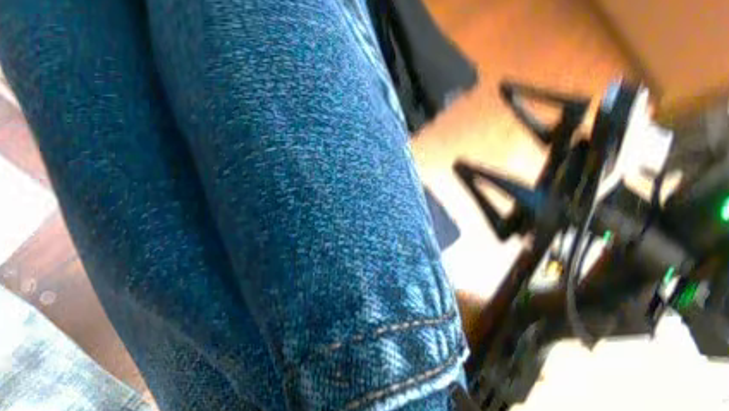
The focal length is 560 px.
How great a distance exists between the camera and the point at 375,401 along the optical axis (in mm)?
72

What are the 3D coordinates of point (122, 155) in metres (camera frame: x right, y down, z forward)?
(-0.041, -0.008, 0.096)

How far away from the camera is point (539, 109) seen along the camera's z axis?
1.659 ft

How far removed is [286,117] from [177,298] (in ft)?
0.109

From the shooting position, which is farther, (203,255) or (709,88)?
(709,88)

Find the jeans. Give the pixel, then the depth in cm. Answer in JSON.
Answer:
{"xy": [267, 198], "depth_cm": 8.2}

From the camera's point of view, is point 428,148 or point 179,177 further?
point 428,148

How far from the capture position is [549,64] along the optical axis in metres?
0.787

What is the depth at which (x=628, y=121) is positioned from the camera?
39.3cm

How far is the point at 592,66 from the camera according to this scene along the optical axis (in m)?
0.845

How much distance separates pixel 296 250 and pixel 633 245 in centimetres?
43.0

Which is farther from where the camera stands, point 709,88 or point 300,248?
point 709,88

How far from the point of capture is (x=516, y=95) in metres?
0.502

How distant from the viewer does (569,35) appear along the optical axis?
2.737 feet

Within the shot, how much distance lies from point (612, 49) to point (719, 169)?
1.887ft

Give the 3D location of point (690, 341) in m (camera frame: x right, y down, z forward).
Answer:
(0.262, 0.109, 0.440)

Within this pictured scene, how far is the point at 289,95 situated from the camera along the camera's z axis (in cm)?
8.6

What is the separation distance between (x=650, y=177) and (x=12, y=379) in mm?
464
